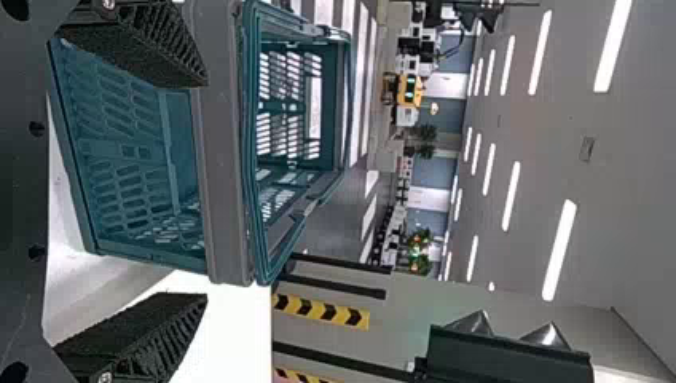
camera range to point column 294, row 240 = 33 centimeters
camera range to point column 613, row 206 = 298 centimeters
Euclidean distance point column 613, row 206 to point column 294, row 240 = 360 centimeters
camera-to-point column 510, row 318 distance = 263 centimeters
point column 62, row 280 distance from lens = 28 centimeters
closest to lens, point column 80, row 187 or point column 442, row 192 = point column 80, row 187
